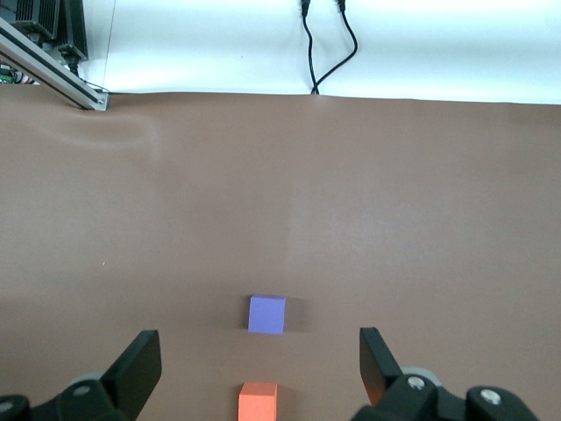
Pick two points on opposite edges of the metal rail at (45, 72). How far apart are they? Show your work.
Real size ≈ 4.6 cm
Edge pixels: (40, 81), (55, 60)
Size in the image = √((55 - 40)² + (81 - 60)²) = 26 px
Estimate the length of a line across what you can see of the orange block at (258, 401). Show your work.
Real size ≈ 6.5 cm
Edge pixels: (238, 401), (276, 401)
Size in the image = 276 - 238 = 38 px
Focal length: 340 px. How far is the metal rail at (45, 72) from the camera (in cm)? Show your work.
Distance = focal length × real size / size in the image = 340 × 4.6 / 26 = 60.2 cm
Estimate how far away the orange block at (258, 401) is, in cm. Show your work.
Distance = focal length × real size / size in the image = 340 × 6.5 / 38 = 58.2 cm
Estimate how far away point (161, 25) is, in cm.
74.6
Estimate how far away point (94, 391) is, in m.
0.103
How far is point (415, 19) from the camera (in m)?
0.710
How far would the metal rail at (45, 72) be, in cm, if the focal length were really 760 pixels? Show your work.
Distance = focal length × real size / size in the image = 760 × 4.6 / 26 = 134.5 cm
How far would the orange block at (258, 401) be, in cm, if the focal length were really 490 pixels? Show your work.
Distance = focal length × real size / size in the image = 490 × 6.5 / 38 = 83.8 cm
